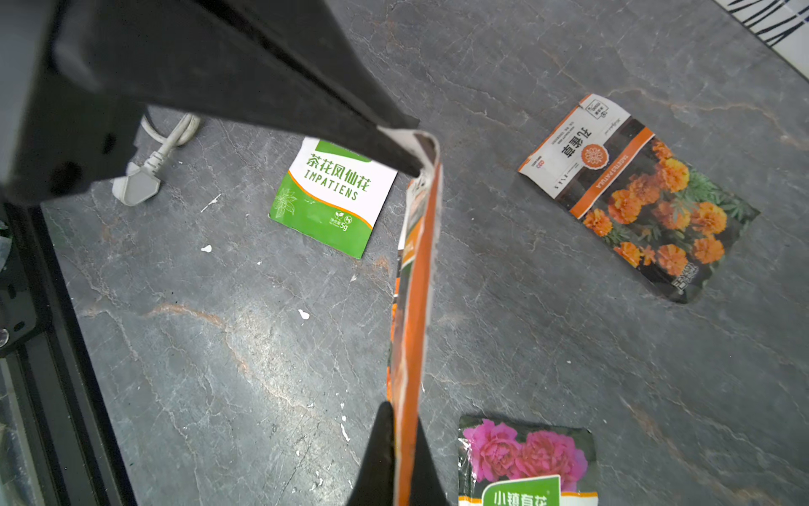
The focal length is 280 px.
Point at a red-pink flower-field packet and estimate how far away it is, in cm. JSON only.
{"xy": [540, 457], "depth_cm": 21.7}
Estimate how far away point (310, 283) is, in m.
0.263
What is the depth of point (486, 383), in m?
0.235
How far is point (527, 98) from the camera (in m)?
0.288
